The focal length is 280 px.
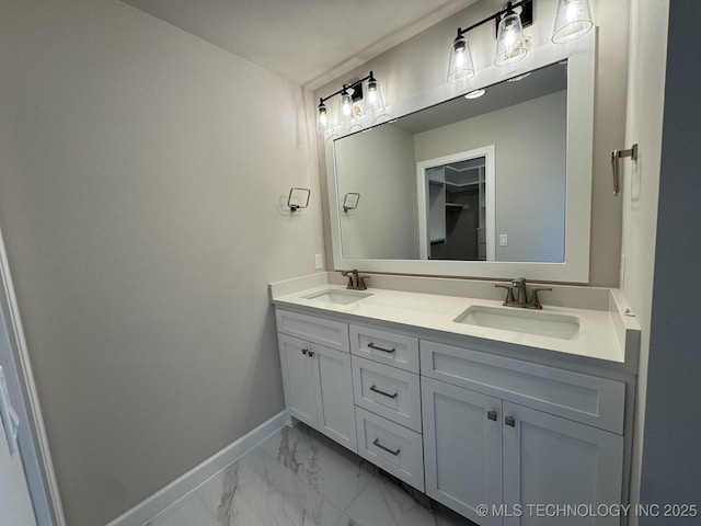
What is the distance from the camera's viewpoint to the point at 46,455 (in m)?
1.04

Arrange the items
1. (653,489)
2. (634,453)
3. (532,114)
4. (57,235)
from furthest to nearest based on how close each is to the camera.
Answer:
(532,114), (57,235), (634,453), (653,489)

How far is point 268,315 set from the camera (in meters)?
1.83

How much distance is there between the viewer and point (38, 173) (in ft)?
3.43

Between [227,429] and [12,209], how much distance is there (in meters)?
1.41

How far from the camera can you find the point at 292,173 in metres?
1.94

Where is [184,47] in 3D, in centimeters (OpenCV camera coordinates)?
(-84, -110, 142)

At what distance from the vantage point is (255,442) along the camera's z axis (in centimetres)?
174

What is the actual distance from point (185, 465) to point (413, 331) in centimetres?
140

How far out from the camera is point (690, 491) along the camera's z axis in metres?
0.60

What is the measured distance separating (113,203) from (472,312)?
5.66 feet

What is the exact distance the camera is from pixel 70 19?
3.61 ft

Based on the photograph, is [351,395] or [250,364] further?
[250,364]

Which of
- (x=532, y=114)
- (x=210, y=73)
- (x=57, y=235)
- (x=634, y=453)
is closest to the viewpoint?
(x=634, y=453)

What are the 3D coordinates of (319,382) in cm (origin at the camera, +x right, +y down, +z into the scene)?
(-18, 70, 162)

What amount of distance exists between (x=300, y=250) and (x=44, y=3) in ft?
5.04

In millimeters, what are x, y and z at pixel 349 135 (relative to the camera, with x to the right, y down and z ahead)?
(-4, -896, 1952)

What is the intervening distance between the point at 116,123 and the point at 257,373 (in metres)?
1.49

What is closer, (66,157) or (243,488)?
(66,157)

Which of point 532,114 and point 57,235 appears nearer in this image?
point 57,235

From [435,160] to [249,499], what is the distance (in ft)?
6.77

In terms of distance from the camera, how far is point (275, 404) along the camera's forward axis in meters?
1.87

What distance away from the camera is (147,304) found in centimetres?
132
